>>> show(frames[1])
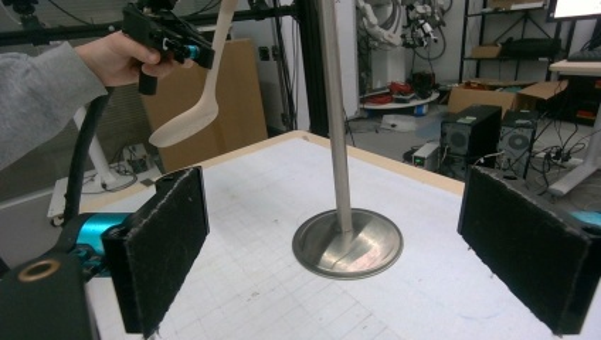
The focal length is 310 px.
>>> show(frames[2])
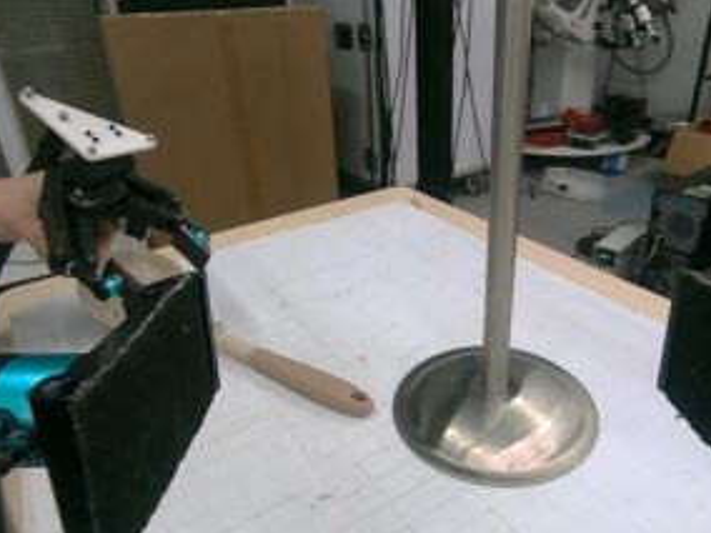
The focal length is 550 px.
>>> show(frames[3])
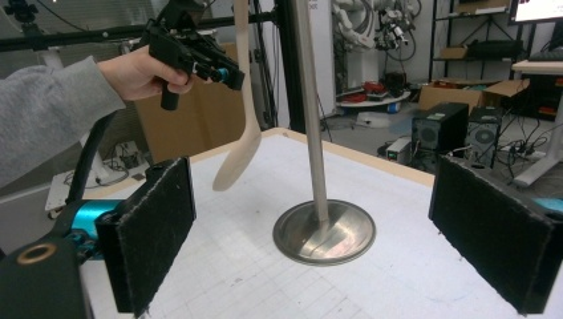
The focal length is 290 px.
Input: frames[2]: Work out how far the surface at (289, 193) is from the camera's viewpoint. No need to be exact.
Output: about 2.30 m
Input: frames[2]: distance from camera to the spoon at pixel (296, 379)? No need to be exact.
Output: about 0.43 m
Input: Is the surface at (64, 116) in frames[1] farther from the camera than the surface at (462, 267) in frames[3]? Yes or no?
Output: yes
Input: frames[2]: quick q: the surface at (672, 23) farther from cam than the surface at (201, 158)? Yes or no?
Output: yes
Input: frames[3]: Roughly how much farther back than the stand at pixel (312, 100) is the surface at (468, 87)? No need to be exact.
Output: about 2.29 m
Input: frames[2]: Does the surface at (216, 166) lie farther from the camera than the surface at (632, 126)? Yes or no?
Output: no
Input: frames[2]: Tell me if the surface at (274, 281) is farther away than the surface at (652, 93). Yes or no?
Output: no
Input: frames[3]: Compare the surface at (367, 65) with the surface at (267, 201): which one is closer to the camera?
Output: the surface at (267, 201)
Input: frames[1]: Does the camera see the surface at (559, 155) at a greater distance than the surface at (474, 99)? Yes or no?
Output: no
